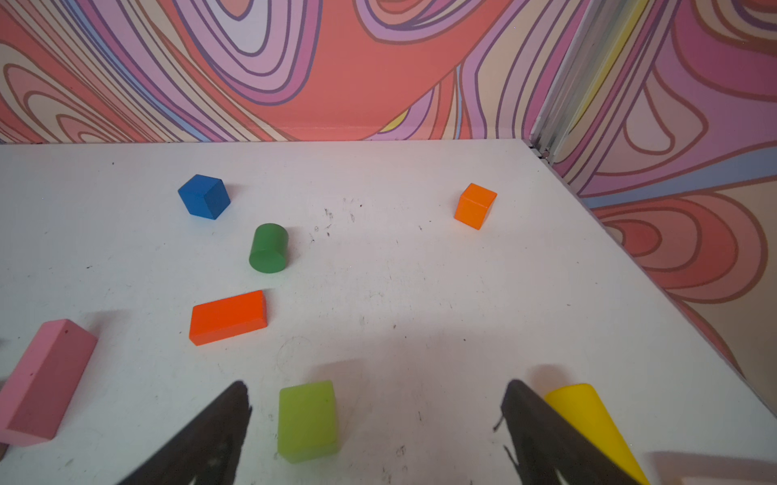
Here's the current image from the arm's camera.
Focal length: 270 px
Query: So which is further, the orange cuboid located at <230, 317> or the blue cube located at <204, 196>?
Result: The blue cube is deeper.
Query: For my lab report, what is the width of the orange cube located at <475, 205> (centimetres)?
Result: 3.2 cm wide.
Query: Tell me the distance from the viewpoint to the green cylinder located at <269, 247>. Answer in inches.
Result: Looks like 9.1 in.
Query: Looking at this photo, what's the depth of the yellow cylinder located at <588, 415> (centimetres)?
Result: 15.5 cm or so.
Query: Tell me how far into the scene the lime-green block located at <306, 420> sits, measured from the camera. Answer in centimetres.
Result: About 14.8 cm from the camera.
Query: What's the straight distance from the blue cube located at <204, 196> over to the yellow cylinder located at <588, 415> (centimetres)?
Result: I get 34.1 cm.
